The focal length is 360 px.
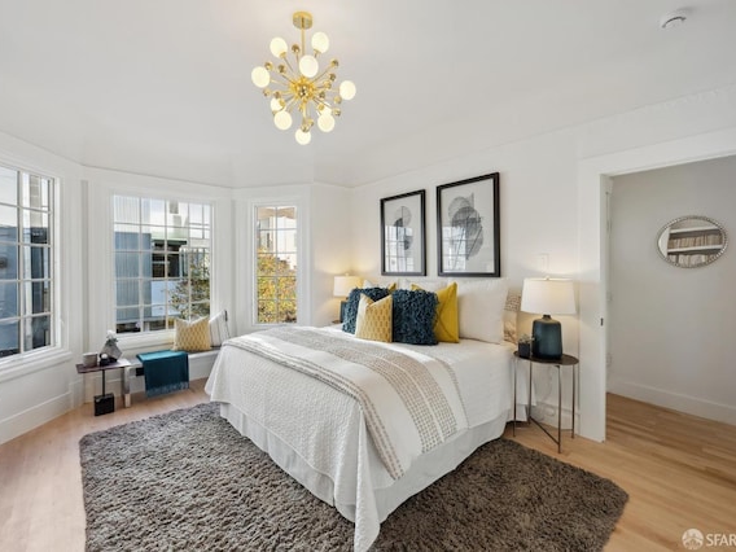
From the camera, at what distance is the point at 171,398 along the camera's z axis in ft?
11.6

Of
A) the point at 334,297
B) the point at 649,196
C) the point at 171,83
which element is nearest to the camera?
the point at 171,83

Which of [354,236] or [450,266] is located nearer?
[450,266]

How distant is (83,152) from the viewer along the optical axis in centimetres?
337

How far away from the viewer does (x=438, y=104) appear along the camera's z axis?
310cm

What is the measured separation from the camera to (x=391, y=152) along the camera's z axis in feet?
13.5

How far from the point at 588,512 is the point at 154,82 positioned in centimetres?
391

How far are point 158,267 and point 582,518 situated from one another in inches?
168

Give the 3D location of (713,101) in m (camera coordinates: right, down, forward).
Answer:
(2.11, -1.07, 2.29)

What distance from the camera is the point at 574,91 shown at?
9.02 feet

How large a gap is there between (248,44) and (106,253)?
2642mm

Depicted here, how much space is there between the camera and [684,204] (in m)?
3.25

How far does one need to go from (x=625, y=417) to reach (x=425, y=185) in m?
2.76

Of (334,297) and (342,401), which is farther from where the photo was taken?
(334,297)

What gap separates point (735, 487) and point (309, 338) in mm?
2747

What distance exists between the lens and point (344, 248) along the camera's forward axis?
184 inches

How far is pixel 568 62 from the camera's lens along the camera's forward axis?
2.50m

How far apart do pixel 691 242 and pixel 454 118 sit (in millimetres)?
2330

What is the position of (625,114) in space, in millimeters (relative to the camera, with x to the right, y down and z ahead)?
(1809, -1138, 2608)

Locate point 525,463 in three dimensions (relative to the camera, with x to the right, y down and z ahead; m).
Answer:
(1.01, 1.21, 2.36)

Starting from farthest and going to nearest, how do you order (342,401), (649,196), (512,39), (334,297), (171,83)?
(334,297) > (649,196) > (171,83) > (512,39) > (342,401)

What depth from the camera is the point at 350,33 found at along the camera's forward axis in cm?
216

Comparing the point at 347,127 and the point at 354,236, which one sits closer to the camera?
the point at 347,127
